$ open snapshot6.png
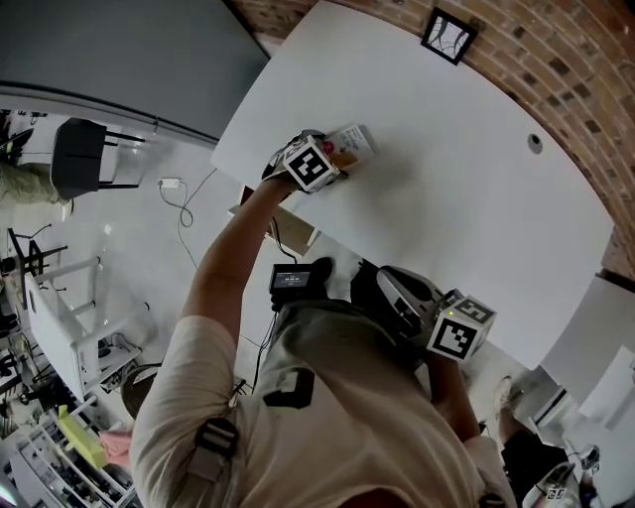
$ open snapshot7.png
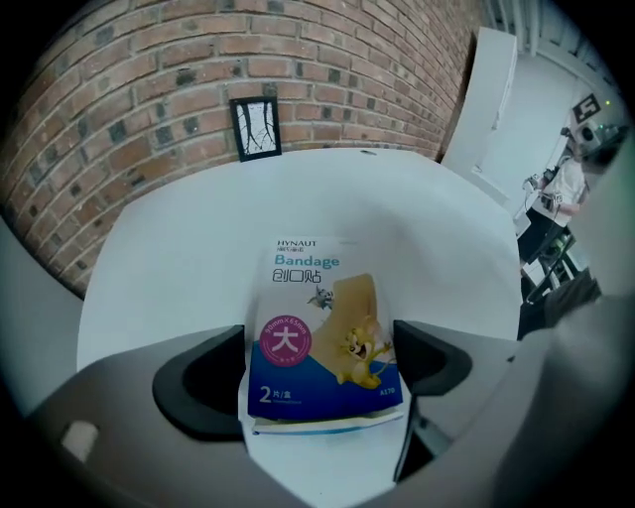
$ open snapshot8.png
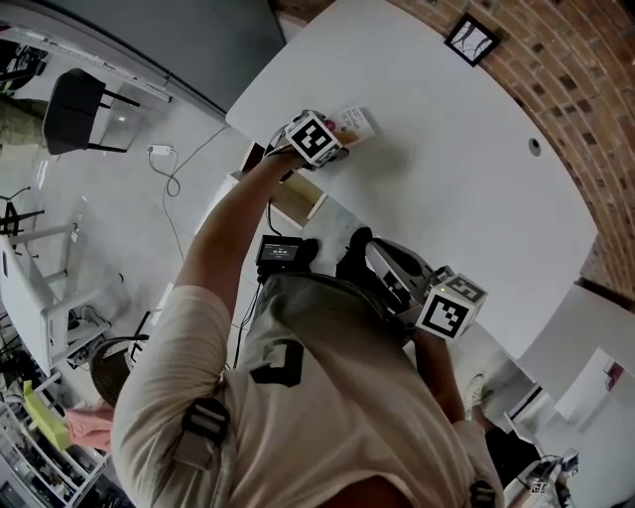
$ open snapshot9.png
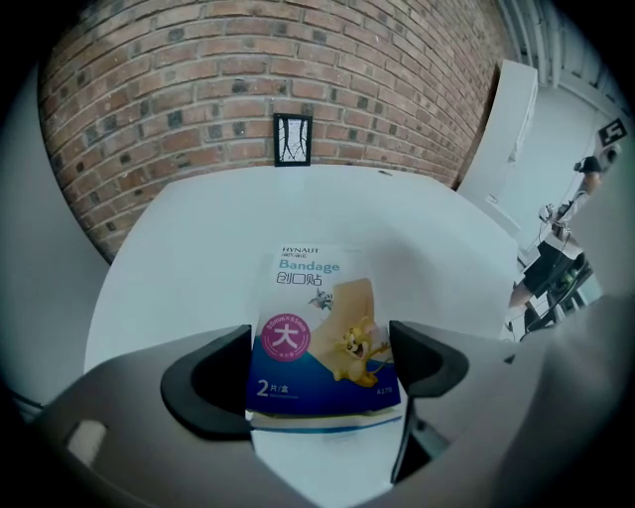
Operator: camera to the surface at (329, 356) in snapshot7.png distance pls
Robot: It's roughly 0.075 m from the lens.
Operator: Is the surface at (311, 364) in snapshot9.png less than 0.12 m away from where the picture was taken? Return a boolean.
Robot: true
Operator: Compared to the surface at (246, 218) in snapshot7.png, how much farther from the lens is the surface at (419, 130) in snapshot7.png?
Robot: Close to 0.440 m.
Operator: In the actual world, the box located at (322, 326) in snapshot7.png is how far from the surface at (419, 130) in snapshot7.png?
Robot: Approximately 1.068 m.
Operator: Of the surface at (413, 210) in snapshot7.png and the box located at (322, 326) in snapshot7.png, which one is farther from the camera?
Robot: The surface at (413, 210) in snapshot7.png is deeper.
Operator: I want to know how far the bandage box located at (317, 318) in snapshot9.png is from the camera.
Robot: Depth: 0.091 m.
